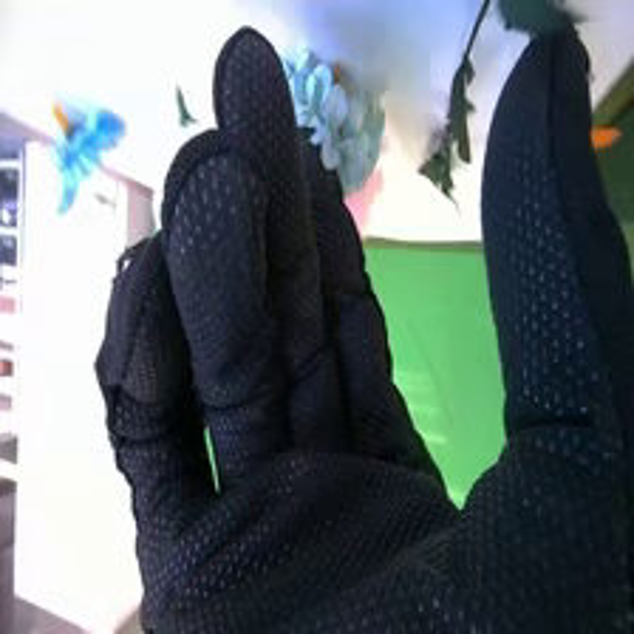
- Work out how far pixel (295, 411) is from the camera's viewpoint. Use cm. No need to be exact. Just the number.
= 8
